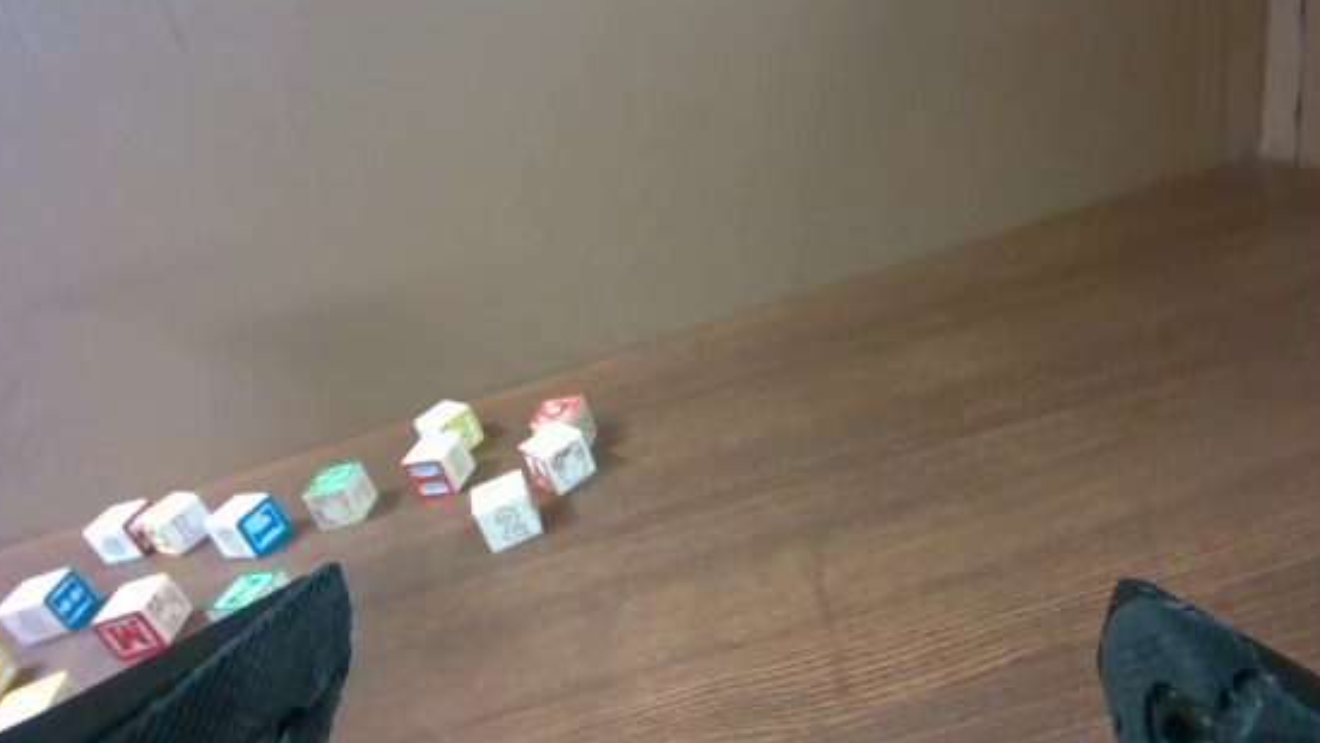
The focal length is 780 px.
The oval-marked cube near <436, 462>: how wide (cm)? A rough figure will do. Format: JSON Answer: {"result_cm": 4}
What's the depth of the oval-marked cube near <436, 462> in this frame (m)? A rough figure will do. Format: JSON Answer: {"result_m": 0.50}
